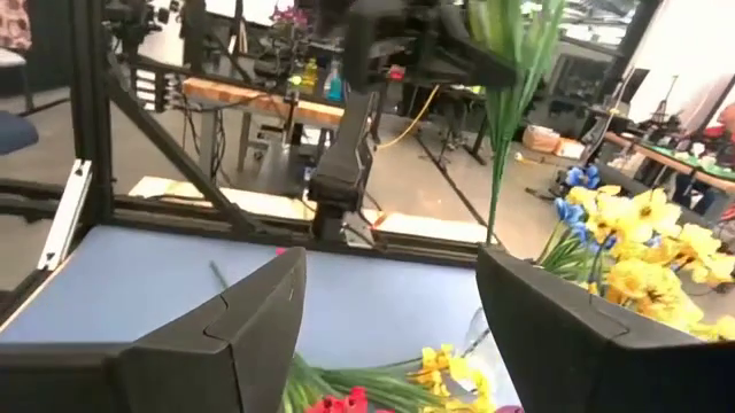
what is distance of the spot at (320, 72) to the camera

Around 68.4 in

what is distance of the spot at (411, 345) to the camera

Around 19.7 in

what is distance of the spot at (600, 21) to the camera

Around 163.2 in

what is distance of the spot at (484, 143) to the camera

Around 178.8 in

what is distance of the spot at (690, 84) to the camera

Around 131.1 in

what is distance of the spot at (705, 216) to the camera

Around 103.3 in

